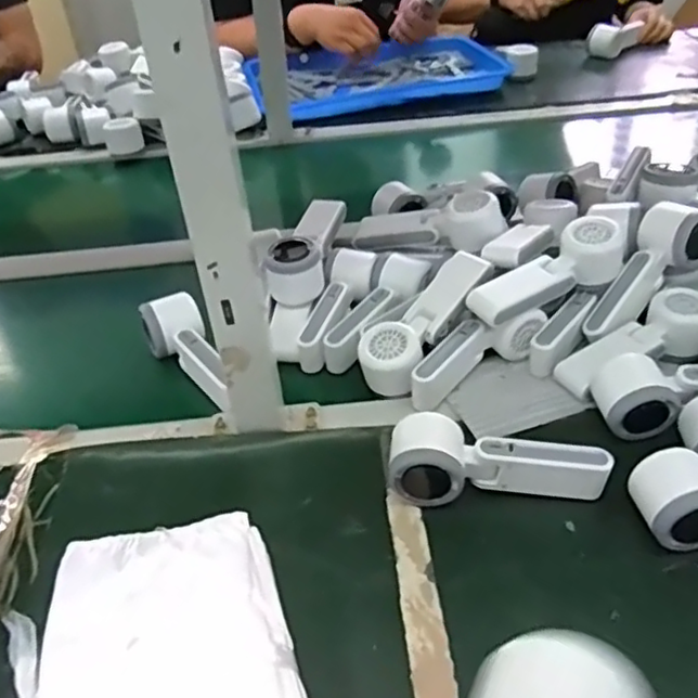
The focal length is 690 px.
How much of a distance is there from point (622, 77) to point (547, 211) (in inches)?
29.38

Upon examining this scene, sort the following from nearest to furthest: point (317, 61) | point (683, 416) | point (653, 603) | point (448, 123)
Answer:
point (653, 603) < point (683, 416) < point (448, 123) < point (317, 61)

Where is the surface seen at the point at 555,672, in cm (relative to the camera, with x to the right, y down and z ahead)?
(7.3, 11.4, 24.4)

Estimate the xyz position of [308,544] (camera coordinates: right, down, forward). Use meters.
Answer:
(-0.031, 0.150, 0.530)

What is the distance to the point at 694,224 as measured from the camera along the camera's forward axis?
0.649 metres

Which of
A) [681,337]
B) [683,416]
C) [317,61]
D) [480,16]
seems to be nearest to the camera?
[683,416]

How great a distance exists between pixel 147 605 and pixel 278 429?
20.6cm

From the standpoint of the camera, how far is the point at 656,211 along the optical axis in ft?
2.231

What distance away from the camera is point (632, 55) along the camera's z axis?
139.5 cm

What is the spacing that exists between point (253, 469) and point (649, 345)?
0.377 m

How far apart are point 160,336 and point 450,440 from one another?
326 mm

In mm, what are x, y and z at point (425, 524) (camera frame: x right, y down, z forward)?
(59, 135, 535)

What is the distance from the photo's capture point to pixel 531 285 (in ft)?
2.108

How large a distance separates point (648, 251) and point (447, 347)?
0.729ft

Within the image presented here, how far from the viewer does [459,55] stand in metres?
1.380

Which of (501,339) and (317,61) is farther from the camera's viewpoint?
(317,61)

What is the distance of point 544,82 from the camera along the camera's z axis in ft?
4.352

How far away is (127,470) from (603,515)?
1.259 ft

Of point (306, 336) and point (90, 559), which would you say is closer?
point (90, 559)

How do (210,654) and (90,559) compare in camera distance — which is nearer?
(210,654)

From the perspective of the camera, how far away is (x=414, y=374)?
61.3 centimetres

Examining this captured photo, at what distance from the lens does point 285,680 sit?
421 mm

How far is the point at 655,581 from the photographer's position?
48.9 cm
